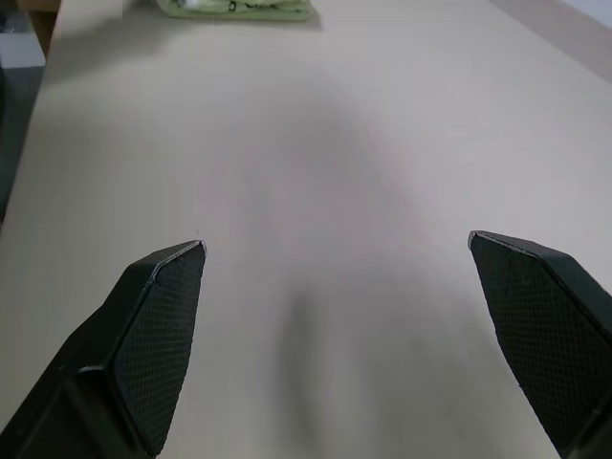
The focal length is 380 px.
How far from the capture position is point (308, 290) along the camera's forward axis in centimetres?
17.7

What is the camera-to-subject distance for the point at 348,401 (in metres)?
0.146

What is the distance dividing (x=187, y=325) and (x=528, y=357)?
0.241 ft

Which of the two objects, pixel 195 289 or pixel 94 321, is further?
pixel 195 289

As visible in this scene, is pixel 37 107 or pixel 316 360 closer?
pixel 316 360

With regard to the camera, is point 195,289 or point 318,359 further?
point 318,359

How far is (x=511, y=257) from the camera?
8.2 cm

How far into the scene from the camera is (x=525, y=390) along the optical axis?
78 millimetres

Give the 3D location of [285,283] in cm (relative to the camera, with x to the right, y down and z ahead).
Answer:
(-0.7, 2.6, 17.8)

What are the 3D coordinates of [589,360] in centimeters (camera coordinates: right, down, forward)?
(4.7, 2.1, 6.0)

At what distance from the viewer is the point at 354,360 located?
157 millimetres

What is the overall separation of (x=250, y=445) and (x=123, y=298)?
0.094 m

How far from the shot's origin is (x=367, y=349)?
15.9cm

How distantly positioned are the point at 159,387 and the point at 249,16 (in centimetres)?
39.2

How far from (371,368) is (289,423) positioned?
0.039 metres

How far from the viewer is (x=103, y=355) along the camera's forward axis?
0.183ft

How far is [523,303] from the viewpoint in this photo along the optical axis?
78 mm

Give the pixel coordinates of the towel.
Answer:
(235, 9)
